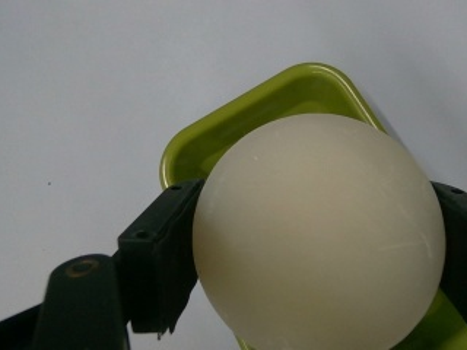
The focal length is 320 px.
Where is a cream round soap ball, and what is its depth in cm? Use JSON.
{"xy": [320, 242], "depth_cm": 7.4}
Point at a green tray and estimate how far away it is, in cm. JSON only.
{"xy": [308, 89], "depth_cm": 14.3}
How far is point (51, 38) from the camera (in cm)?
20.0
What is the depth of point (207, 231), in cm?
7.9
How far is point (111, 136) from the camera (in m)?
0.18
